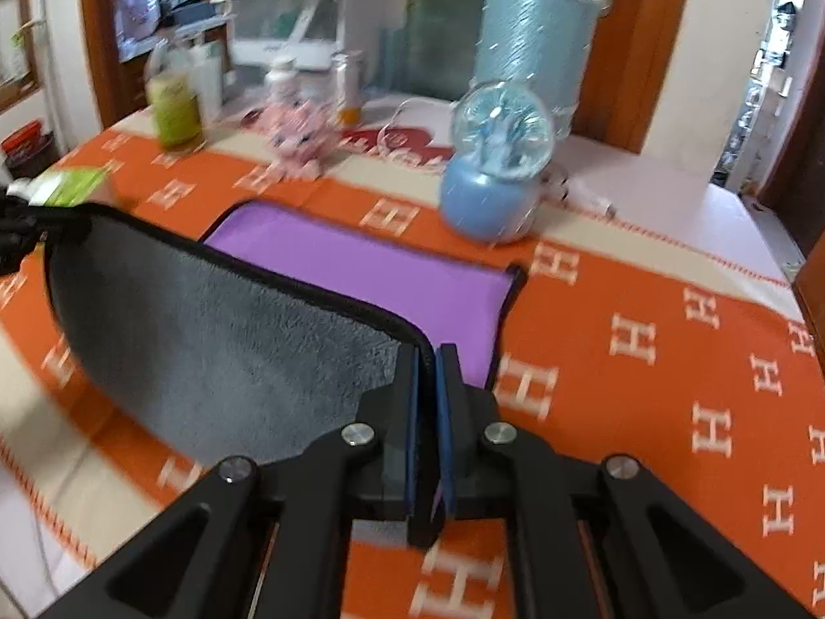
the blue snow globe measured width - 8.6 centimeters
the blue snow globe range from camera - 34.1 centimeters
